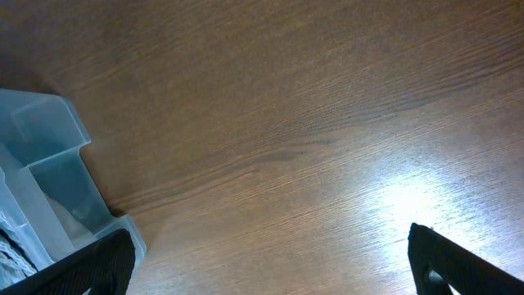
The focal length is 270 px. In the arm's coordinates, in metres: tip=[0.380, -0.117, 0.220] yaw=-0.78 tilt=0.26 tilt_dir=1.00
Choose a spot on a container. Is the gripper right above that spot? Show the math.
Container: pixel (49, 177)
Going straight down, the gripper lands at: (271, 142)
Offset right in the picture ≈ -0.234 m
Offset up in the picture ≈ -0.031 m
Picture right, in the arm's axes = (cos(yaw), sin(yaw)) = (cos(-0.78), sin(-0.78)) = (0.711, -0.703)
Picture up, in the arm's axes = (-sin(yaw), cos(yaw)) = (0.703, 0.711)
Move = offset right · picture right + offset up · picture up = -0.234 · (0.711, -0.703) + (-0.031) · (0.703, 0.711) = (-0.188, 0.142) m
Target = tip + move = (0.380, -0.117) + (-0.188, 0.142) = (0.192, 0.025) m
Distance to move = √((-0.188)² + 0.142²) = 0.236 m
Lined up (within 0.02 m)? 0.236 ≥ 0.02, so no
